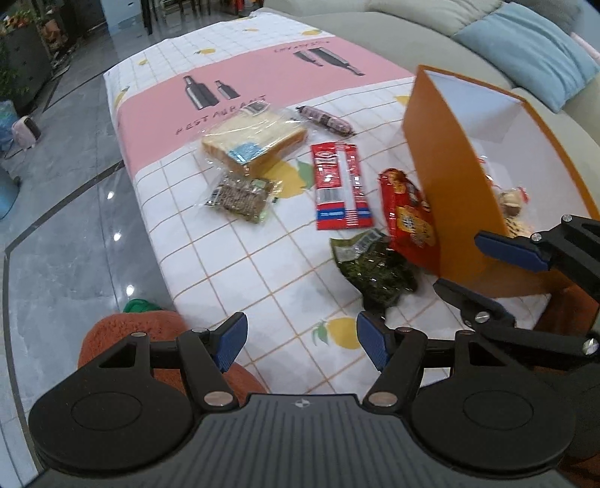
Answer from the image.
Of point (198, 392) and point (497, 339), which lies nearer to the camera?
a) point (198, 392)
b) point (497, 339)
a

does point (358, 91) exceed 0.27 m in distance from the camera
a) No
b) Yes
b

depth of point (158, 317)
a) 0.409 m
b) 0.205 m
b

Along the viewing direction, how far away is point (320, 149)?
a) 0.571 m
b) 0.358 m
b

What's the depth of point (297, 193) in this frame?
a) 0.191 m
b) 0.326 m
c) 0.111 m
b

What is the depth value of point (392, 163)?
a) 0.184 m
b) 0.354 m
b

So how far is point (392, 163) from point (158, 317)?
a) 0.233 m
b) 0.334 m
b

